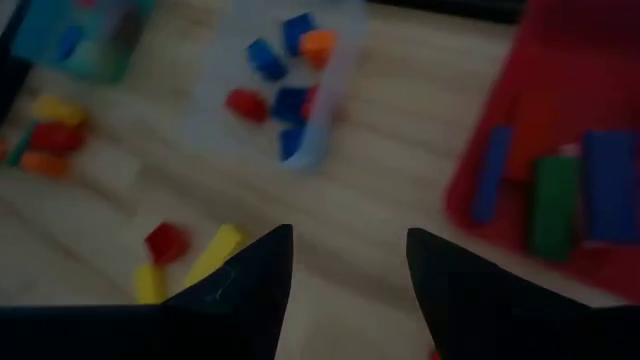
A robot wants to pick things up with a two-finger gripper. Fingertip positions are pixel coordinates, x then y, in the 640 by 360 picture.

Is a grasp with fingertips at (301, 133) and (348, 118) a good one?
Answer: Yes

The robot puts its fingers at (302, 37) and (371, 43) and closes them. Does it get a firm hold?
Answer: No

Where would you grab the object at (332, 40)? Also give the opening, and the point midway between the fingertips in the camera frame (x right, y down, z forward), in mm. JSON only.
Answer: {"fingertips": [[307, 70], [352, 64]], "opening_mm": 45, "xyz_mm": [5, -108, 308]}

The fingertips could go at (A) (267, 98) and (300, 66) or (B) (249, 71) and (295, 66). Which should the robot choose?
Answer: B

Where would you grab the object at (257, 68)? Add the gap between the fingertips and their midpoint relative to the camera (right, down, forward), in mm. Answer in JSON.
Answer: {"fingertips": [[254, 83], [287, 52]], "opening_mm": 48, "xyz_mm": [-57, -121, 345]}

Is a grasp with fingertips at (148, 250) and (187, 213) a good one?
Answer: Yes

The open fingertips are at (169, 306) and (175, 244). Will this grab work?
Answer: No

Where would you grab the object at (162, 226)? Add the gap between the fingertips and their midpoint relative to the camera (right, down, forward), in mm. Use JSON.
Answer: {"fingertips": [[169, 209], [178, 278]], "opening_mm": 75, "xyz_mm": [-159, 65, 341]}

